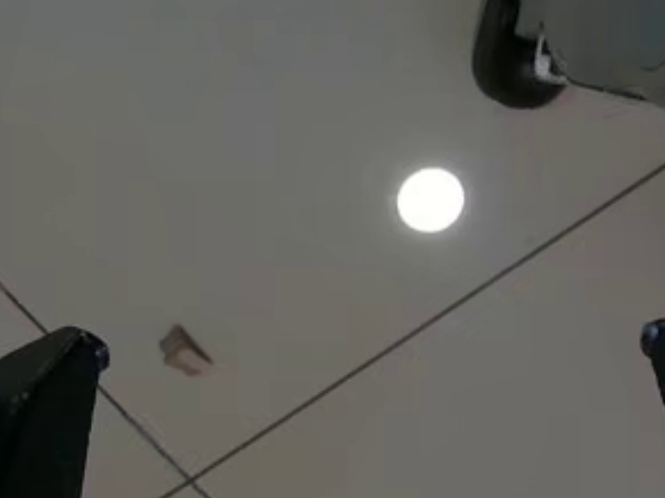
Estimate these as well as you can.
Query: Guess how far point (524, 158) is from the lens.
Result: 0.648 m
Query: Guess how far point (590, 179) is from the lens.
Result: 0.651 m
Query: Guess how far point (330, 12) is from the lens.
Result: 0.609 m
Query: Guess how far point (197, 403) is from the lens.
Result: 0.729 m
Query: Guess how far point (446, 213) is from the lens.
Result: 0.664 m
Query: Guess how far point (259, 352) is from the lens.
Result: 0.712 m
